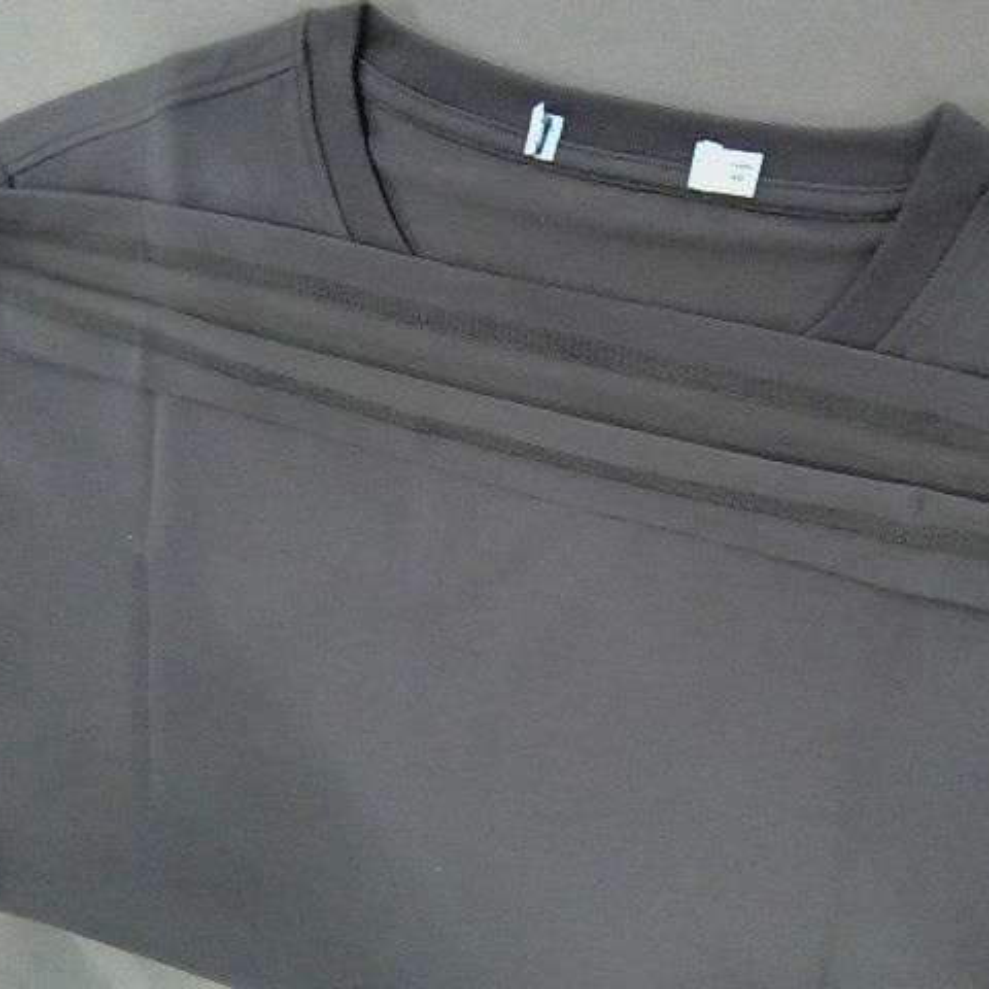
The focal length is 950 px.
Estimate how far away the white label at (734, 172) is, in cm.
27.3
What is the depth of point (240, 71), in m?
0.299
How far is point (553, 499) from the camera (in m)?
0.314
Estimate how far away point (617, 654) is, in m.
0.323
